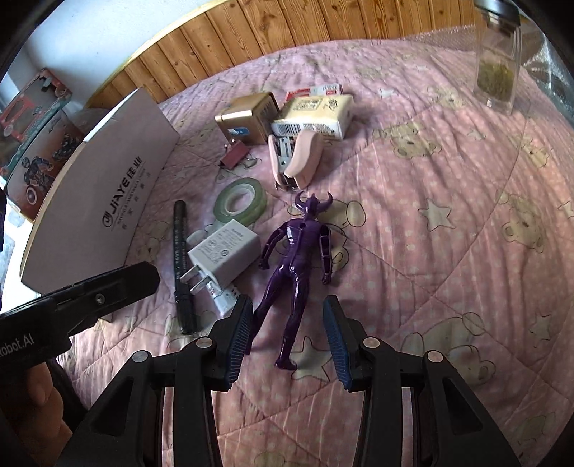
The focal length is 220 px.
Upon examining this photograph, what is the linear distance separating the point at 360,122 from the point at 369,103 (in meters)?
0.045

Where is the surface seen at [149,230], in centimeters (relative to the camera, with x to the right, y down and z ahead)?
(-15.9, -1.5, 22.1)

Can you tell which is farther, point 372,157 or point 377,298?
point 372,157

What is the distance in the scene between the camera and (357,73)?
0.832ft

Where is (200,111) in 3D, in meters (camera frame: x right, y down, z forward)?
(-0.168, -0.256, 0.349)

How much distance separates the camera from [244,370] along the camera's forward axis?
0.405ft

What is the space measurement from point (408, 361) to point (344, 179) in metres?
0.138

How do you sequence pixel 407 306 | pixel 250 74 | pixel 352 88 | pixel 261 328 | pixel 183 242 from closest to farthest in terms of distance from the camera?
pixel 407 306
pixel 261 328
pixel 183 242
pixel 352 88
pixel 250 74

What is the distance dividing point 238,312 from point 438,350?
0.372 ft

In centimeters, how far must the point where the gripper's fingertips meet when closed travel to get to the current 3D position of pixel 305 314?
1.2

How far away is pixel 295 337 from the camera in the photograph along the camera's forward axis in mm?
120

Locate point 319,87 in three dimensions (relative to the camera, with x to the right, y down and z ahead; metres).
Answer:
(0.041, -0.198, 0.227)

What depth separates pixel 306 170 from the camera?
0.539 feet

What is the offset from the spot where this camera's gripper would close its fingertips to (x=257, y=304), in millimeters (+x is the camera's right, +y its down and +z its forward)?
(-21, 4, 13)

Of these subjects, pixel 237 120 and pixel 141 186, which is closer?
pixel 237 120

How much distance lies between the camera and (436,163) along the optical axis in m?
0.146

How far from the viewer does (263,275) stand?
0.151 meters

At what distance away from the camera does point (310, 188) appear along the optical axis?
17.4 cm

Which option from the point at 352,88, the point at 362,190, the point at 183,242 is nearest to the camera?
the point at 362,190

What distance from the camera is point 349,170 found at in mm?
169

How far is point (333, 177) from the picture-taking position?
171 millimetres

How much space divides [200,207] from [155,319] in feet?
0.377

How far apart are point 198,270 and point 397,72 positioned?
14.77 inches

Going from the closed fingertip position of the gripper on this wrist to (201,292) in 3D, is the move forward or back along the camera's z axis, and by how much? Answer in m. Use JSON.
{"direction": "forward", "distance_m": 0.031}

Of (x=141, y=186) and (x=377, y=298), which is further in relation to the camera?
(x=141, y=186)

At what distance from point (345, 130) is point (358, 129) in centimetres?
1.8

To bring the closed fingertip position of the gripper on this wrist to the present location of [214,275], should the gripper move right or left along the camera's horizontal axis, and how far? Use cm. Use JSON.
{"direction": "left", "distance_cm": 4.5}
